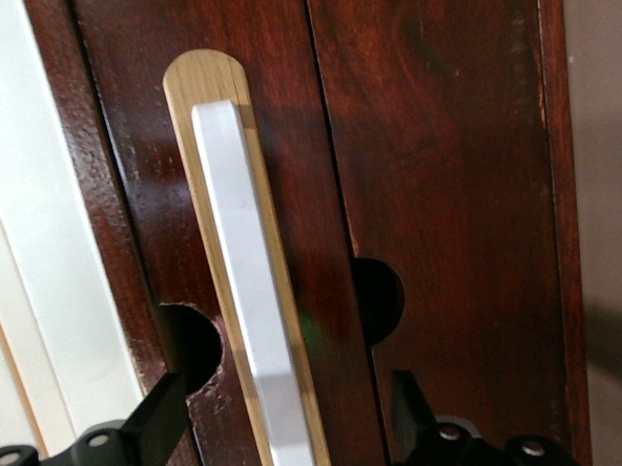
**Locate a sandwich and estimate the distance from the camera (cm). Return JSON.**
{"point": null, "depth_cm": null}

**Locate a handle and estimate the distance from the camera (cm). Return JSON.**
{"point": [243, 290], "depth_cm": 12.9}

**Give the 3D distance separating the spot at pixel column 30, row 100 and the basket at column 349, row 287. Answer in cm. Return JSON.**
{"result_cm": null}

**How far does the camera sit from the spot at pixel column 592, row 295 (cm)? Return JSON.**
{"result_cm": 18.3}

